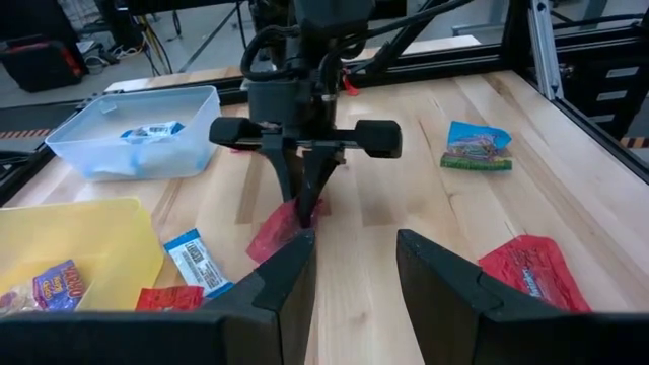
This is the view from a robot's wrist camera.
- so is the yellow bin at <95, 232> left of the tool tip or what
- Yes.
- For alignment with the red candy packet at <280, 227>, is a left correction of the hand required?
- Yes.
- What distance along the pointing axis separates the jaws from the red candy packet at <280, 227>?
- 16.2 centimeters.
